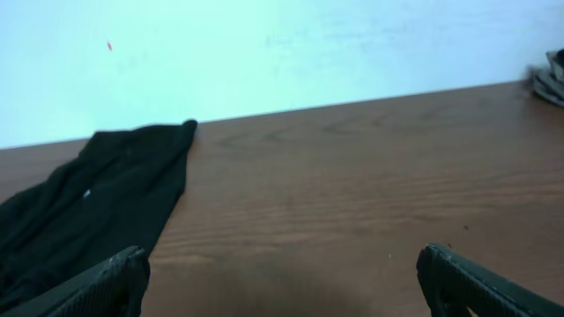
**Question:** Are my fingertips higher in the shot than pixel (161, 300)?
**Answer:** Yes.

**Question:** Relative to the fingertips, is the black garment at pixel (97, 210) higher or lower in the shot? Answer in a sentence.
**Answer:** In the shot, the black garment at pixel (97, 210) appears higher than the fingertips.

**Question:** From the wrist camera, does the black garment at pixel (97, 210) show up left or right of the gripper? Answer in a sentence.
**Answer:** Relative to the end effector, the black garment at pixel (97, 210) falls on the left.

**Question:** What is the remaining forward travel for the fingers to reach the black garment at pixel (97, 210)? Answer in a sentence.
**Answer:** In the gripper's forward direction, the gap from the tips to the black garment at pixel (97, 210) measures 23.4 centimeters.

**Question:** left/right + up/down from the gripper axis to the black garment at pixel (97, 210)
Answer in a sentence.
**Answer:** The sideways and vertical offset from the gripper's axis to the black garment at pixel (97, 210) is 24.6 centimeters to the left and 15.4 centimeters down.

